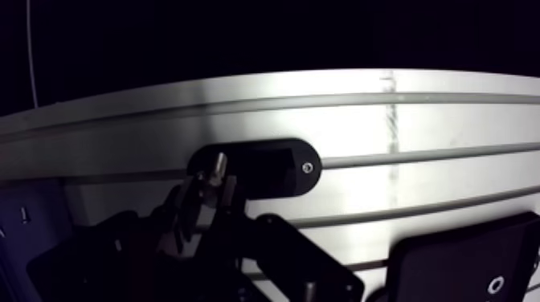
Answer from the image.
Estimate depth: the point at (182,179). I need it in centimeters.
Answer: ~25.0 cm
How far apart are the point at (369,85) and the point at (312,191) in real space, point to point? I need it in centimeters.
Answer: ~9.7 cm
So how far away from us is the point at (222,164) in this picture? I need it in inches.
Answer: ~7.8 in
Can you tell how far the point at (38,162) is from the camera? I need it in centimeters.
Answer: ~24.5 cm
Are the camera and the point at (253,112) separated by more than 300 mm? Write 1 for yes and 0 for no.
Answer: 0
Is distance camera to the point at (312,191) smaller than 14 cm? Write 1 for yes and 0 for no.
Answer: 0
